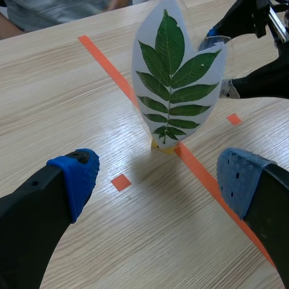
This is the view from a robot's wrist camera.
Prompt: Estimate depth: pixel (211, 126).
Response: 370 millimeters.

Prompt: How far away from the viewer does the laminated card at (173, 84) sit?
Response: 207 millimeters.

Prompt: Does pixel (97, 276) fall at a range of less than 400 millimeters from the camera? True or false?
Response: True.

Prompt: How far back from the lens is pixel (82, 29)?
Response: 487 millimeters.

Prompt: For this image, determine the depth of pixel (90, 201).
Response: 295 millimeters.

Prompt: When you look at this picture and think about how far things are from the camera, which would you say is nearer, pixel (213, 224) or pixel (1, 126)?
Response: Pixel (213, 224).

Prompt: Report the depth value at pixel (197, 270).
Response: 261 millimeters.

